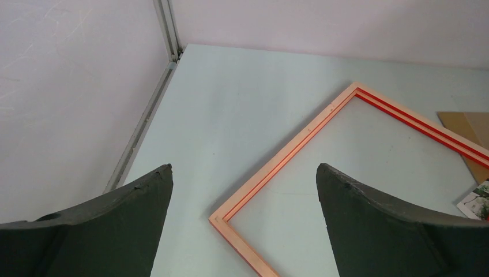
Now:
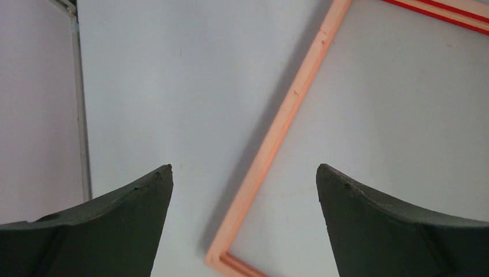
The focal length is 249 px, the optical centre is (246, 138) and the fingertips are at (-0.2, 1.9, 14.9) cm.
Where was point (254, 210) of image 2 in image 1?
[257, 198]
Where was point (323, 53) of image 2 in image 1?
[330, 117]
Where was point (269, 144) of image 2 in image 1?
[282, 154]
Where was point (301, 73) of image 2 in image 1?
[315, 120]
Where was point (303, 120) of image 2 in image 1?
[309, 150]
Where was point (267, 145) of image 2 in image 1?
[280, 154]
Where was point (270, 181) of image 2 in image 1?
[275, 181]
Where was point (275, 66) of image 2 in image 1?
[297, 116]
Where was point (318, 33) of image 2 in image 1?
[329, 104]
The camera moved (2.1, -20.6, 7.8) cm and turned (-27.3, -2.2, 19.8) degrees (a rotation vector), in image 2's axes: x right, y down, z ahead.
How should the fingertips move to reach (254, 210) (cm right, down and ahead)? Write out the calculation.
In image 1: (257, 198)
Lens distortion: small
Without the rotation = (257, 198) rotated by (27.3, 2.2, -19.8) degrees = (266, 70)
Disparity in y = 70 - 210 = -140 px
Pixels from centre = 70 - 138 = -68 px
Depth = (focal length · move down - pixels from centre · move ahead) / disparity = (249 · (-20.6) - (-68) · 7.8) / (-140) = (-5129.4 - (-530.4)) / (-140) = -4599 / (-140) = 32.9 cm
Right of the camera = (x - centre x) · depth / focal length = (254 - 246) · 32.9 / 249 = 1.1 cm
Down from the camera = (y - centre y) · depth / focal length = (210 - 138) · 32.9 / 249 = 9.5 cm
From the fingertips = (right, down, depth) - fingertips = (1.1, 9.5, 32.9) - (-0.2, 1.9, 14.9) = (1.3, 7.6, 18.0) cm
Would the fingertips close on that exact spot? no
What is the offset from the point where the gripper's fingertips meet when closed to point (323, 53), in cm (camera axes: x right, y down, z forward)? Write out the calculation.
In image 1: (330, 117)
Lens distortion: small
Without the rotation = (330, 117) rotated by (27.3, 2.2, -19.8) degrees = (321, -56)
Disparity in y = -56 - 53 = -109 px
Pixels from centre = -56 - 138 = -194 px
Depth = (focal length · move down - pixels from centre · move ahead) / disparity = (249 · (-20.6) - (-194) · 7.8) / (-109) = (-5129.4 - (-1513.2)) / (-109) = -3616.2 / (-109) = 33.2 cm
Right of the camera = (x - centre x) · depth / focal length = (323 - 246) · 33.2 / 249 = 10.3 cm
Down from the camera = (y - centre y) · depth / focal length = (53 - 138) · 33.2 / 249 = -11.3 cm
From the fingertips = (right, down, depth) - fingertips = (10.3, -11.3, 33.2) - (-0.2, 1.9, 14.9) = (10.5, -13.2, 18.3) cm
Would the fingertips close on that exact spot? no
